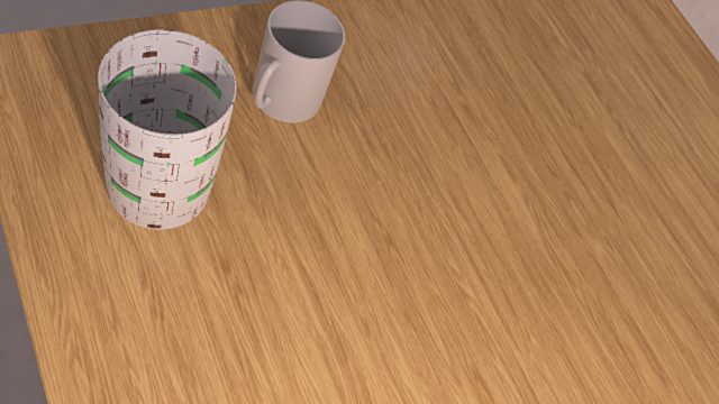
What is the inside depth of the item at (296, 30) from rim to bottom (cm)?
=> 11.8cm
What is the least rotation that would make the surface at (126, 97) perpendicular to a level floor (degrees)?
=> 2°
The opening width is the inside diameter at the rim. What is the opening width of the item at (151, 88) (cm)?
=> 12.6cm
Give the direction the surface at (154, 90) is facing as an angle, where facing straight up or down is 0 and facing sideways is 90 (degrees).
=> 88°
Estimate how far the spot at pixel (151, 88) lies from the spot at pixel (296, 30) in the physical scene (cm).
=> 22.5cm
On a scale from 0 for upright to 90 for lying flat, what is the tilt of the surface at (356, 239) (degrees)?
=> 90°
